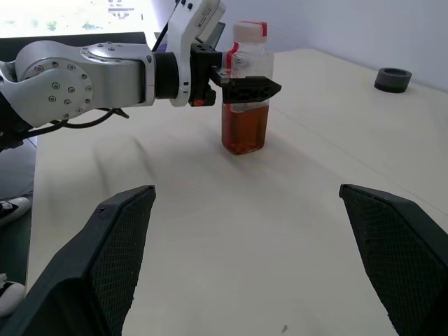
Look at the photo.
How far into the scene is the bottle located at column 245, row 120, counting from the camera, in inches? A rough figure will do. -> 14 in
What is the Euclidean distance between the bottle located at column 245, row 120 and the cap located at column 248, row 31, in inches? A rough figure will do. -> 4 in
